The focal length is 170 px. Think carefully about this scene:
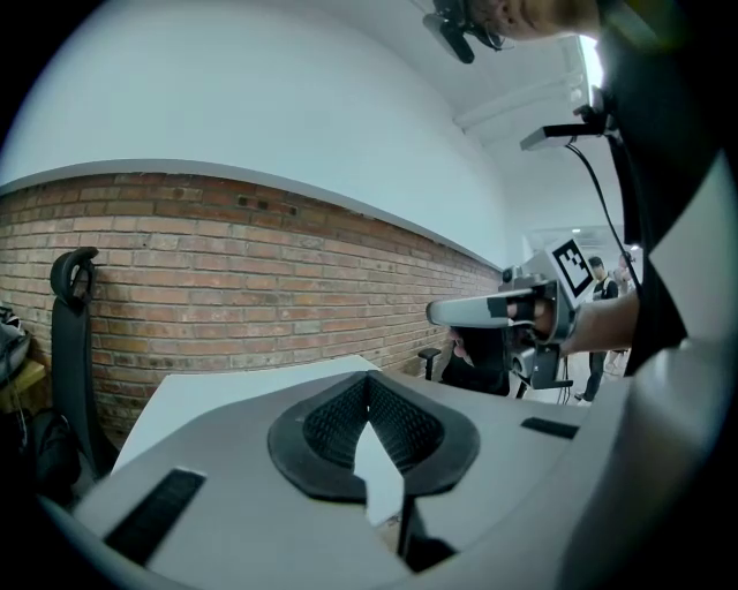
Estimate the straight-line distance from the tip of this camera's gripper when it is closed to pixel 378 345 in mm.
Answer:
855

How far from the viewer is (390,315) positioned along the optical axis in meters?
0.97

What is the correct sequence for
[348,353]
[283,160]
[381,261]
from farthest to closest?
[381,261] → [348,353] → [283,160]

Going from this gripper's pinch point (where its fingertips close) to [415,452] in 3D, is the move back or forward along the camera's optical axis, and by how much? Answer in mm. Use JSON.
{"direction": "back", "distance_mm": 47}

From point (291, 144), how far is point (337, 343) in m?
0.82

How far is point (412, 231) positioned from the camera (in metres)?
0.98

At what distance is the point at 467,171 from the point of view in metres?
1.31

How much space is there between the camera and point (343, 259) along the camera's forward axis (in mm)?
778

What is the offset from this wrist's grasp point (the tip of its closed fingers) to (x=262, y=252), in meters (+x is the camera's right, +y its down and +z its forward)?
(-0.398, -0.201, 0.468)

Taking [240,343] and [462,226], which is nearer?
[240,343]

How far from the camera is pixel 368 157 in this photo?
0.66 meters

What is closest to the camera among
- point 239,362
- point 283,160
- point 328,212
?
point 283,160

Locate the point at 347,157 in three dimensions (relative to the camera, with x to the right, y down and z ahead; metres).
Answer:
(-0.083, -0.551, 0.600)

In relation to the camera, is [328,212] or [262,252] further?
[328,212]

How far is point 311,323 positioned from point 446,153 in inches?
60.16

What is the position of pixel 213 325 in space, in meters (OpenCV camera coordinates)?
(-0.537, 0.115, 0.486)

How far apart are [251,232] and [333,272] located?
1.201ft

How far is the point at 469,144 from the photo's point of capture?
1.40 meters

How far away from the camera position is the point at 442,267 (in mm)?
1281

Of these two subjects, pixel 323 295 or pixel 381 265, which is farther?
pixel 381 265

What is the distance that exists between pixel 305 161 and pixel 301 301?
1.718ft

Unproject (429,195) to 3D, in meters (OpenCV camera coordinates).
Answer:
(0.367, -0.585, 0.931)

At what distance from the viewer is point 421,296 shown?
1.13 metres

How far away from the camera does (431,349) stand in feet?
3.44

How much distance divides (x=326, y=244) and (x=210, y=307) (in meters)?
0.51

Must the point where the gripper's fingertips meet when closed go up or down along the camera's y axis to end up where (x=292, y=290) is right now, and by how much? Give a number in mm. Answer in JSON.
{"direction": "up", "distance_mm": 61}

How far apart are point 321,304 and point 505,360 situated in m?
0.67
